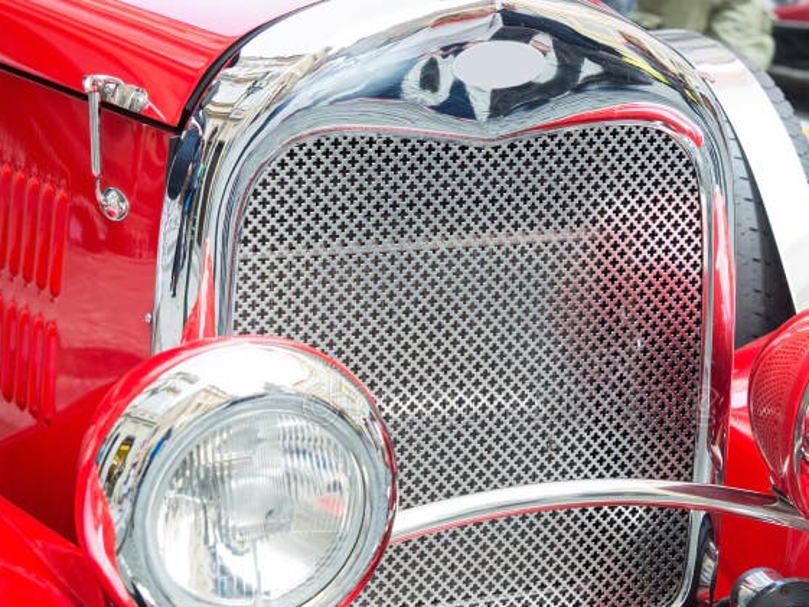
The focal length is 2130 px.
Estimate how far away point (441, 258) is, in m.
1.904
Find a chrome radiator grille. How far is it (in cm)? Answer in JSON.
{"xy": [496, 358], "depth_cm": 195.3}
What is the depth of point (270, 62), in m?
1.845
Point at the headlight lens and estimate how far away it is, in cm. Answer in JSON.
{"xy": [245, 493], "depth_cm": 167.9}
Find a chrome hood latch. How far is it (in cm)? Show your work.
Pixel: (123, 101)
Endpoints: (108, 218), (110, 75)
Apparent size = √((110 − 108)² + (218 − 75)²) = 143 px
Real size ≈ 12.8 cm
Distance = focal length × real size ÷ apparent size = 2130 × 12.8 ÷ 143 = 190.7 cm
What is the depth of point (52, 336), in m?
2.016
